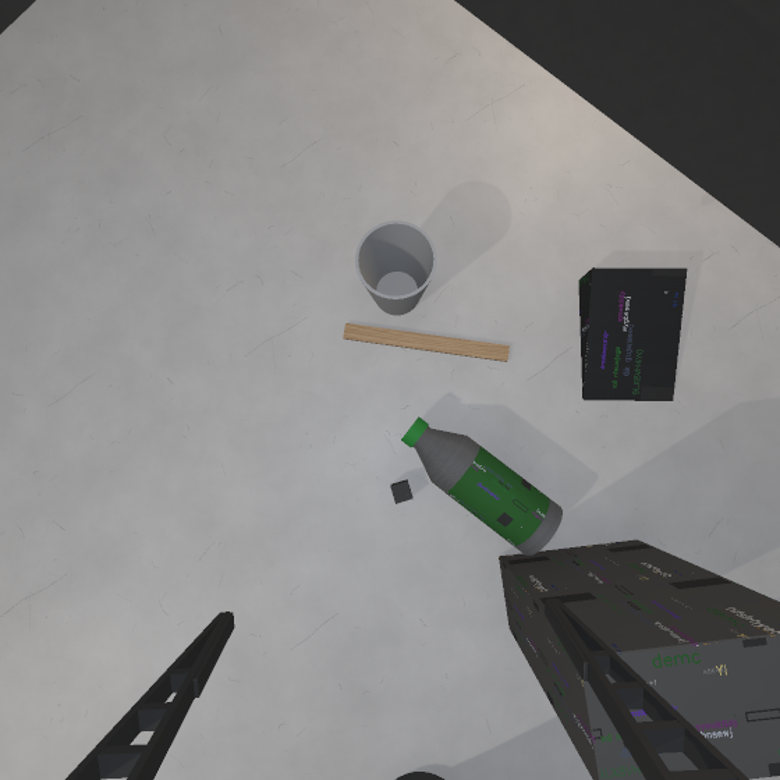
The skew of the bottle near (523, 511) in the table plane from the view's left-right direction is 38 deg.
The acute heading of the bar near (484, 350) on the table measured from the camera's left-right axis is 8 deg.
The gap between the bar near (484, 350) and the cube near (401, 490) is 14 cm.
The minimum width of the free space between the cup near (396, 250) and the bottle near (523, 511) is 11 cm.
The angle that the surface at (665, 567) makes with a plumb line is 0 deg.
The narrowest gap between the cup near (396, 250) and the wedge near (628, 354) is 17 cm.
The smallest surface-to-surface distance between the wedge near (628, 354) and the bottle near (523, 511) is 11 cm.
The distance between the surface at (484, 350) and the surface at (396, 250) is 14 cm.
